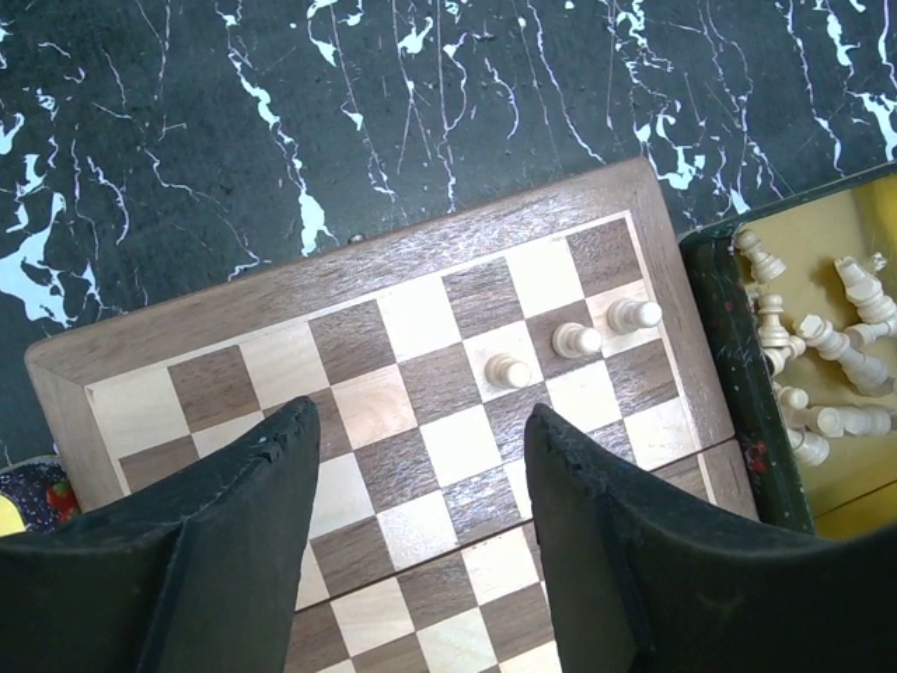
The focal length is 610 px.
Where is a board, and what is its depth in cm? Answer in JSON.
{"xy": [367, 328], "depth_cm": 26.4}
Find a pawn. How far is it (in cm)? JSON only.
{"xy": [573, 340], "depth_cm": 25.9}
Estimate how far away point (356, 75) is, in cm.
28.5
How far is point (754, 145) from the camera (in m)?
0.32
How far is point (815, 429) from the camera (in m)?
0.30
